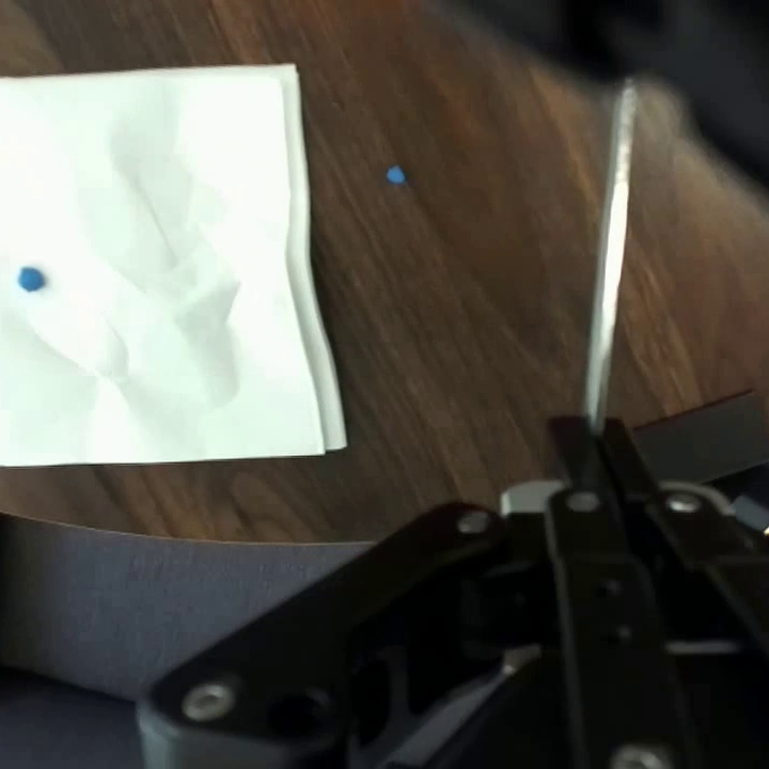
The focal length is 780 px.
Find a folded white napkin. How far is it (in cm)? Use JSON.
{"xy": [116, 266], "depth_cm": 23.6}
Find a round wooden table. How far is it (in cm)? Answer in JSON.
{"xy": [459, 342], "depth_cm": 24.7}
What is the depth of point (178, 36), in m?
0.21
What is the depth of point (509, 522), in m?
0.13
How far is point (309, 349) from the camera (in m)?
0.24
